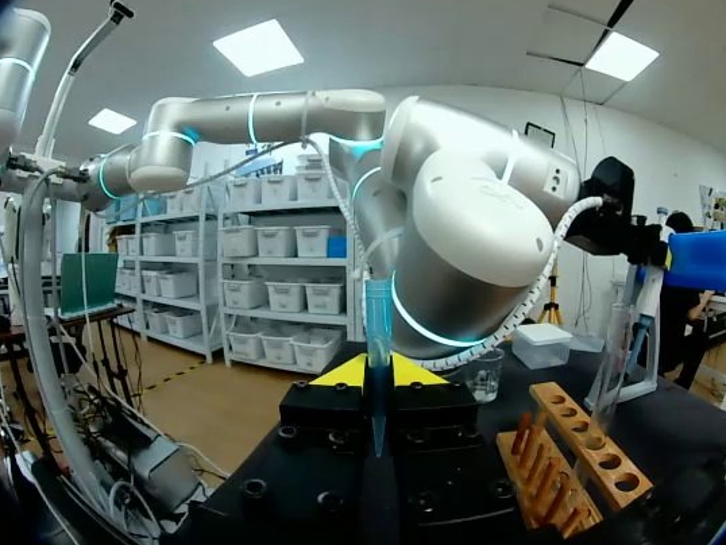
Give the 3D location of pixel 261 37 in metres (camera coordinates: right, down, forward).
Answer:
(-0.800, -1.717, 1.471)

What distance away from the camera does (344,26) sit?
1481 mm

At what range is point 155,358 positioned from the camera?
2143mm

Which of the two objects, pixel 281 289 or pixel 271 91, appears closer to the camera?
pixel 281 289

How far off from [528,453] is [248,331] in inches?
96.90

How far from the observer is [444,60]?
1822mm

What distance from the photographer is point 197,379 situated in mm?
1904

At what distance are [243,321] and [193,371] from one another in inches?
28.69

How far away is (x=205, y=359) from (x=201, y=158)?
224.6cm

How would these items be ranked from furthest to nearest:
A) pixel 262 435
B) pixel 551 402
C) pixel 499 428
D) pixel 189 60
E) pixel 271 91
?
pixel 271 91, pixel 189 60, pixel 262 435, pixel 499 428, pixel 551 402

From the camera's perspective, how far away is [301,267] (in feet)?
8.42

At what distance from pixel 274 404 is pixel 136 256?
233.9 cm

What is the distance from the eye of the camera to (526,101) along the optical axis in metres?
2.05

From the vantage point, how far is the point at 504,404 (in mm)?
385

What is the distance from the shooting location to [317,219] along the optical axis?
247.6 centimetres

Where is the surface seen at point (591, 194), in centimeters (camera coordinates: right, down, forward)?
(23.0, -7.5, 21.1)
